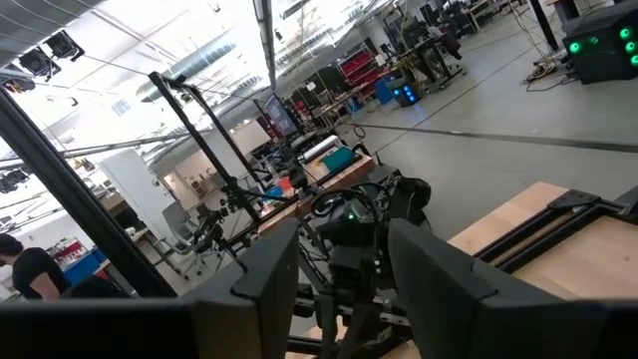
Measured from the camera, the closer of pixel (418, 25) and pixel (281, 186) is pixel (281, 186).
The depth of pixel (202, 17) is 4.18 m.
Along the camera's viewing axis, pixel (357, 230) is 0.47 m out.
